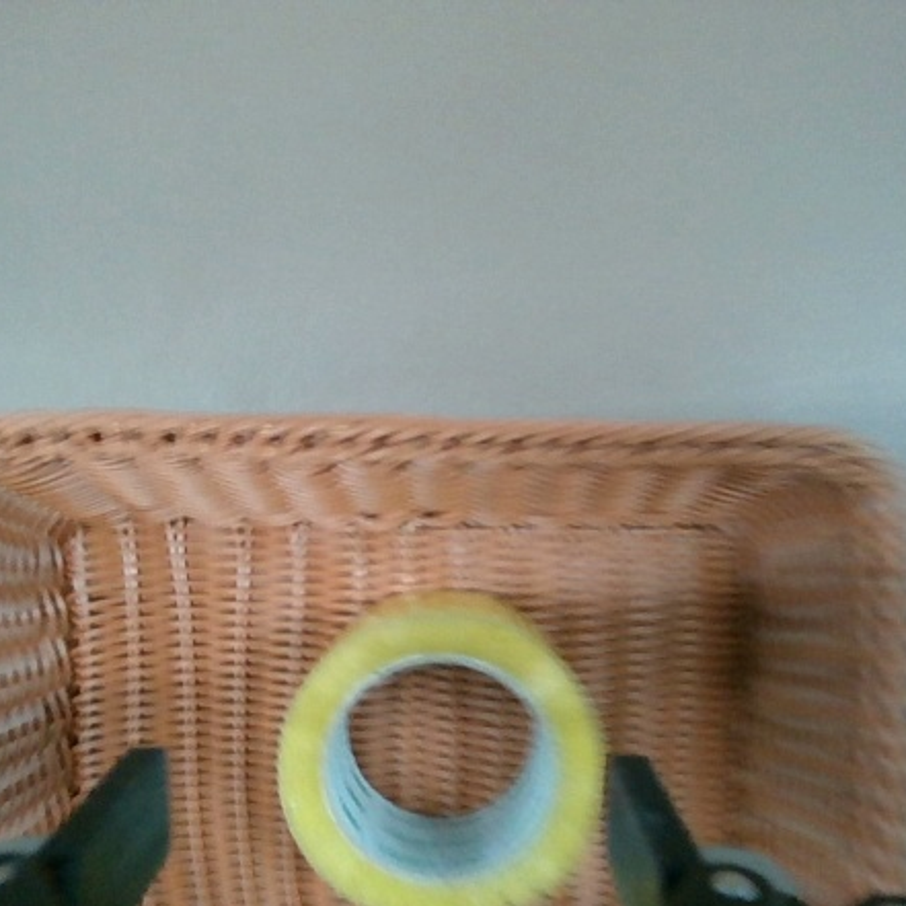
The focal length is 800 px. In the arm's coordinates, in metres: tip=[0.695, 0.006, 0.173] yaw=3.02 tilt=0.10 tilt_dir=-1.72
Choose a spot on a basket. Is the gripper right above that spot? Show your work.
Basket: at (395, 442)
Spot straight below the gripper: (415, 657)
Offset right in the image ≈ -0.002 m
Offset up in the image ≈ 0.083 m
Image right, in the arm's axes = (cos(yaw), sin(yaw)) = (cos(3.02), sin(3.02)) = (-0.993, 0.121)
Image up, in the arm's axes = (-sin(yaw), cos(yaw)) = (-0.121, -0.993)
Move = offset right × image right + offset up × image up = -0.002 × (-0.993, 0.121) + 0.083 × (-0.121, -0.993) = (-0.008, -0.083) m
Goal = tip + move = (0.695, 0.006) + (-0.008, -0.083) = (0.687, -0.077) m
Length of the move = √((-0.008)² + (-0.083)²) = 0.083 m
Lined up (within 0.02 m)? 0.083 ≥ 0.02, so no
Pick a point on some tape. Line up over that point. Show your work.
Tape: at (395, 888)
Spot straight below the gripper: (415, 657)
Offset right in the image ≈ -0.007 m
Offset up in the image ≈ -0.072 m
Image right, in the arm's axes = (cos(yaw), sin(yaw)) = (cos(3.02), sin(3.02)) = (-0.993, 0.121)
Image up, in the arm's axes = (-sin(yaw), cos(yaw)) = (-0.121, -0.993)
Move = offset right × image right + offset up × image up = -0.007 × (-0.993, 0.121) + (-0.072) × (-0.121, -0.993) = (0.016, 0.071) m
Goal = tip + move = (0.695, 0.006) + (0.016, 0.071) = (0.711, 0.077) m
Length of the move = √(0.016² + 0.071²) = 0.073 m
Lined up already (within 0.02 m)? 0.073 ≥ 0.02, so no
